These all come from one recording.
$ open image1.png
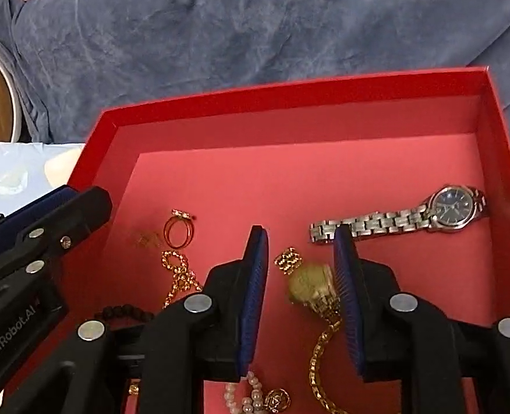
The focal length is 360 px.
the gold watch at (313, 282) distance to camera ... 15.9 centimeters
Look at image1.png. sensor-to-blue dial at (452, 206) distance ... 15.3 centimeters
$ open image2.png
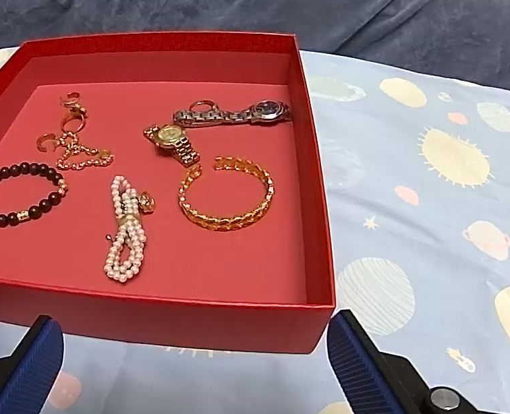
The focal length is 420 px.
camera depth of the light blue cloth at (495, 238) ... 25.6 centimeters
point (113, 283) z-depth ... 21.6 centimeters
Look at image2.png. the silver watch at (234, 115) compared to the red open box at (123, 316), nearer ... the red open box
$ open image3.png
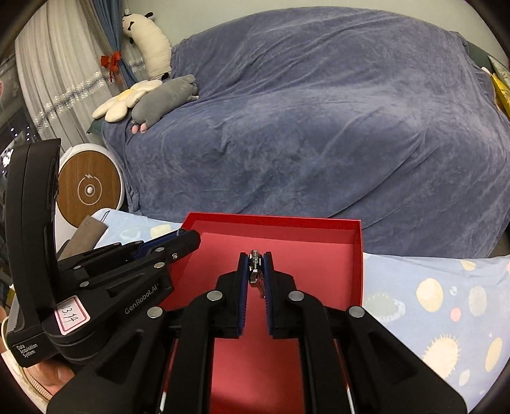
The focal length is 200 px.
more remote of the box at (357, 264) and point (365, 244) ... point (365, 244)
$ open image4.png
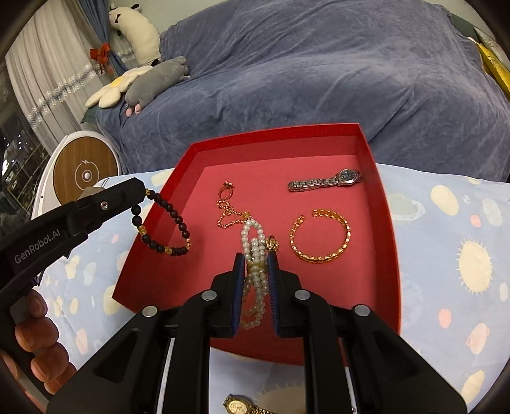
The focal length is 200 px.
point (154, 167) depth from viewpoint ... 96.1 centimeters
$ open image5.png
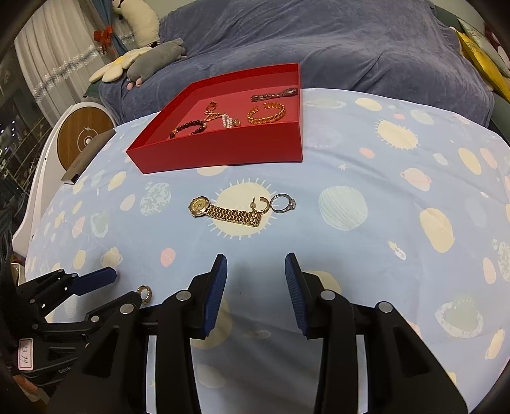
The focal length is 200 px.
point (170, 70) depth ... 80.8 centimeters
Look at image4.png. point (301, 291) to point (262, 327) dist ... 9.1 centimeters
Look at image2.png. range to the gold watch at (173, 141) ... 27.4 centimeters
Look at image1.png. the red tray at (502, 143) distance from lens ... 12.2 centimeters
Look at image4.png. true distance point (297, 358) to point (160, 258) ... 18.7 centimeters
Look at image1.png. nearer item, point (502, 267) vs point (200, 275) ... point (502, 267)
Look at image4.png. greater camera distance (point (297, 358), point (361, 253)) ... point (361, 253)
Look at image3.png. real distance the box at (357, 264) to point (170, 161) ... 86.0 centimeters
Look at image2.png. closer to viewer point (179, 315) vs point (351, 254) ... point (179, 315)
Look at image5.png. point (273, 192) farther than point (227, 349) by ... 7.5 centimeters
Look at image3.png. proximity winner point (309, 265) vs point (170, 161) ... point (309, 265)
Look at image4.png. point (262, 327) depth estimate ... 14.3 centimeters
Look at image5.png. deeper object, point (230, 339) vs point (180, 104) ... point (180, 104)
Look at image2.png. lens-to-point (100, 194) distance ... 25.8 centimeters
